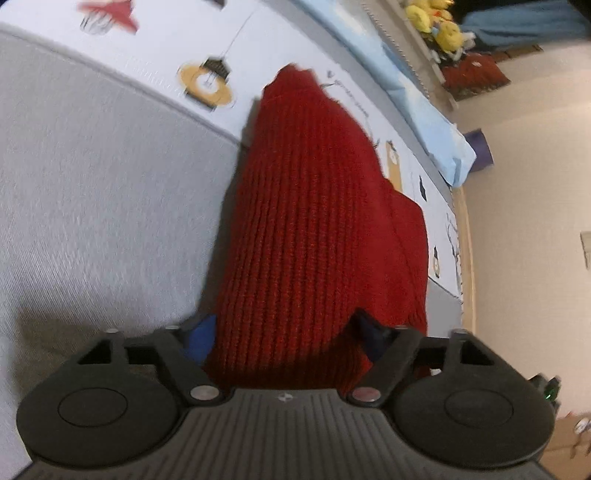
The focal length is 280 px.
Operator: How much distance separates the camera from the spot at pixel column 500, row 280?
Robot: Looks like 95.2 centimeters.
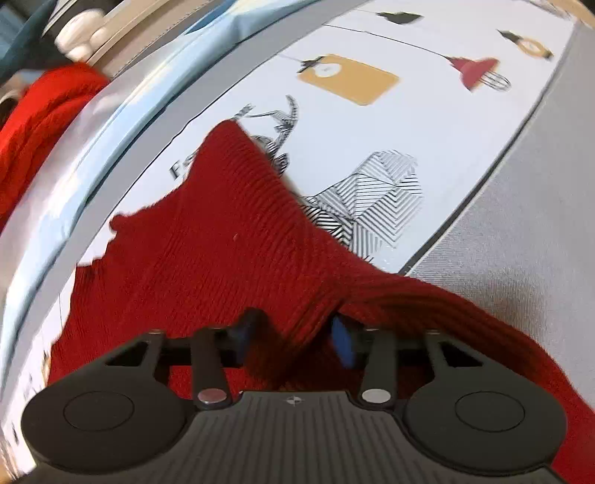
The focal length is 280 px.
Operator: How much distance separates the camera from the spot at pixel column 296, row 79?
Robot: Looks like 27.9 centimeters.
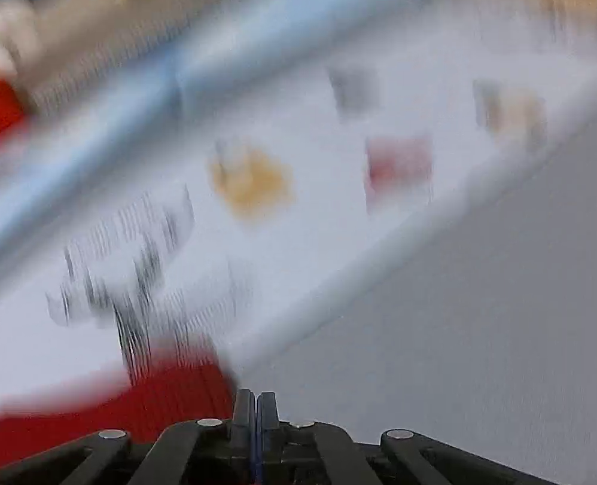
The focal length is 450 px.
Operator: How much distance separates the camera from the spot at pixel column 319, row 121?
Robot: Looks like 48.5 centimeters.
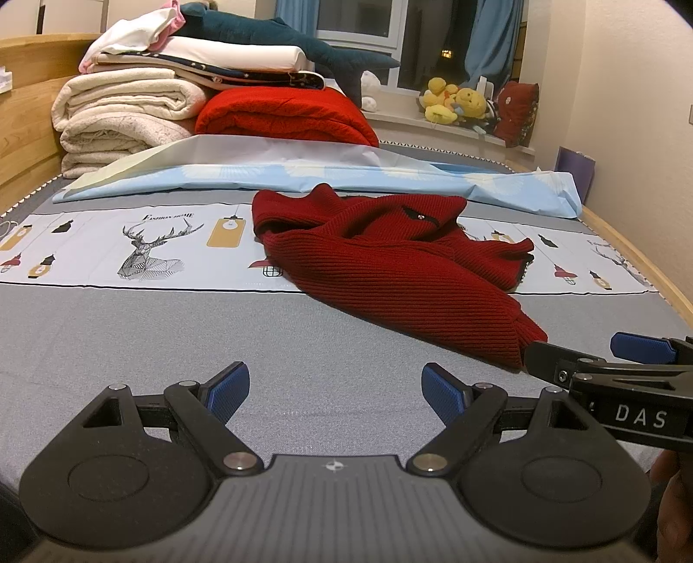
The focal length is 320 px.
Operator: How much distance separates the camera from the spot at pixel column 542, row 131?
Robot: Looks like 127.8 centimeters.
